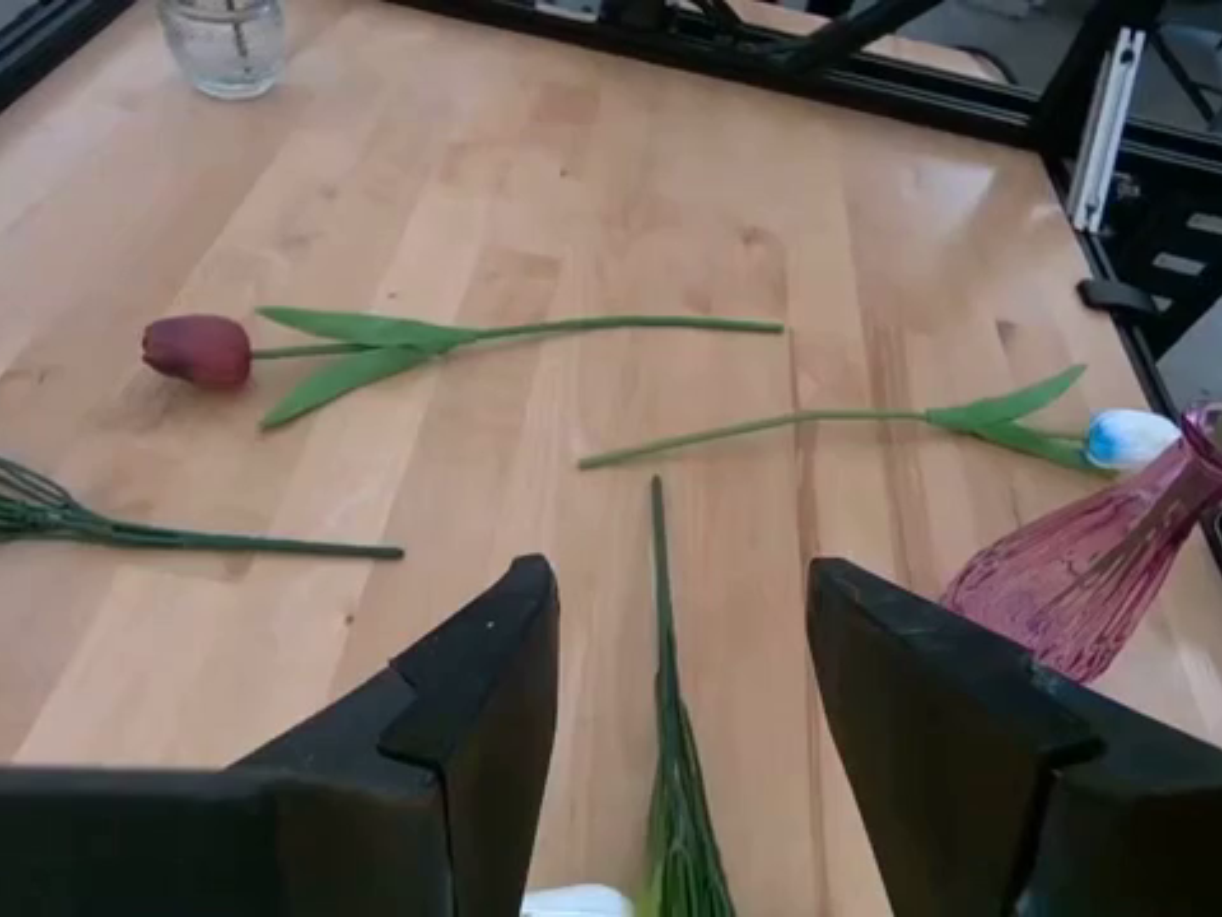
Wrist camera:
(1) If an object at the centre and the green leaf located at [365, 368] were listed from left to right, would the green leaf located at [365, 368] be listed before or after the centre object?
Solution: before
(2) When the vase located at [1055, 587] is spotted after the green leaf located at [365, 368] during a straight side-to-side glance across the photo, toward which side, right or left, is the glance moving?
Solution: right
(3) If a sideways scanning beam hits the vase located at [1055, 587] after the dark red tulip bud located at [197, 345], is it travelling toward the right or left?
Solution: right
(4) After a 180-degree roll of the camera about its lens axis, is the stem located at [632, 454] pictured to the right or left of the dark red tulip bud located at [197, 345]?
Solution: left
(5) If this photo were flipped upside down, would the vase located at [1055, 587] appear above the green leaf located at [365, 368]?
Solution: yes
